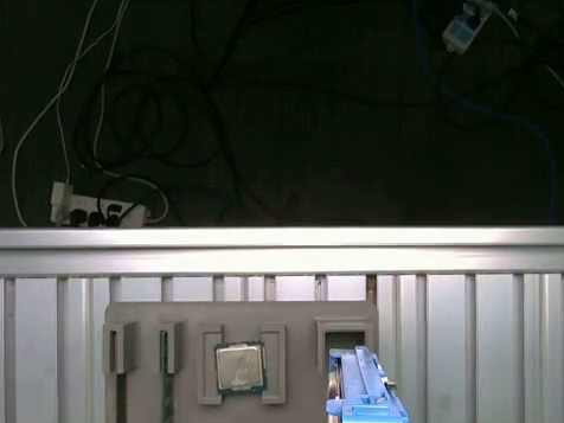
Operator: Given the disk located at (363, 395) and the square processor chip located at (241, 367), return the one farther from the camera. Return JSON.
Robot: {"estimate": "square processor chip"}
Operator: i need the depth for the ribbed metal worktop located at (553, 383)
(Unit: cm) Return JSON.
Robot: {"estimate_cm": 38}
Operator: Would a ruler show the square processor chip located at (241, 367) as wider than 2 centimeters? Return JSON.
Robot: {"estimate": true}
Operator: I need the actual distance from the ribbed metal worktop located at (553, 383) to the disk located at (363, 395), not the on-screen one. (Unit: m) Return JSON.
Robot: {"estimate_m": 0.28}
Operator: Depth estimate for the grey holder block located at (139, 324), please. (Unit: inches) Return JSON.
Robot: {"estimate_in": 14}
